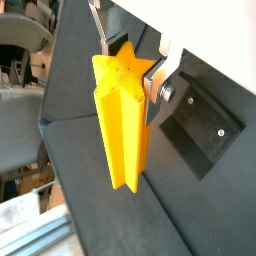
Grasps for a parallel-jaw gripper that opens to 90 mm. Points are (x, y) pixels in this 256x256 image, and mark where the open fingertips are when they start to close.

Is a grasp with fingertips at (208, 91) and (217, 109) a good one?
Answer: No

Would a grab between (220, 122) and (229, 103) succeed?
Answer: Yes

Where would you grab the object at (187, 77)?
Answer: [[207, 108], [219, 91]]

